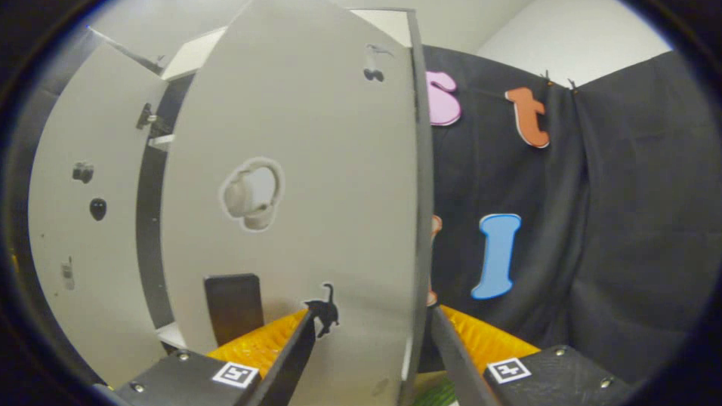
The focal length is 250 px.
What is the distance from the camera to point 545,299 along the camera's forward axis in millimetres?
648

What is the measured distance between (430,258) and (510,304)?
25.22 inches

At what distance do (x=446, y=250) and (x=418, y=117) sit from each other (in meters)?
0.490

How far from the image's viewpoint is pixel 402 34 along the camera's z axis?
0.326 m

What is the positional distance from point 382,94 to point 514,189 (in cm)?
62.8

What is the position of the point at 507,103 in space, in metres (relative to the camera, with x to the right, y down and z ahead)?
(0.520, -0.415, 0.685)

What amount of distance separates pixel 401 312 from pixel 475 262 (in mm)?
495

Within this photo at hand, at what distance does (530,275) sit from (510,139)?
1.759 feet

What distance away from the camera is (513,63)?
1.165 m

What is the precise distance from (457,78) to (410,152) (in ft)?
2.089

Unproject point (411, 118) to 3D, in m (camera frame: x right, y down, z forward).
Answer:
(0.065, -0.126, 0.295)

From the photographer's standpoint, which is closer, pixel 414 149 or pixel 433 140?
pixel 414 149

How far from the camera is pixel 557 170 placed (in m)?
0.672

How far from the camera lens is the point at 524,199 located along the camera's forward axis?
0.669 m

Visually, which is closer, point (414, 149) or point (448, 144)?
point (414, 149)

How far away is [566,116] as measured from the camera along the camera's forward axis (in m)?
0.677

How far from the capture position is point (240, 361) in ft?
0.247

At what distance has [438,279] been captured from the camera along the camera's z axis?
0.653 meters

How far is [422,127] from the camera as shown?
29.8 cm

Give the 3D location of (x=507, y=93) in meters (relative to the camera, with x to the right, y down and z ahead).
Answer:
(0.529, -0.467, 0.689)

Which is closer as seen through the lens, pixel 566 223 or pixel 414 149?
pixel 414 149
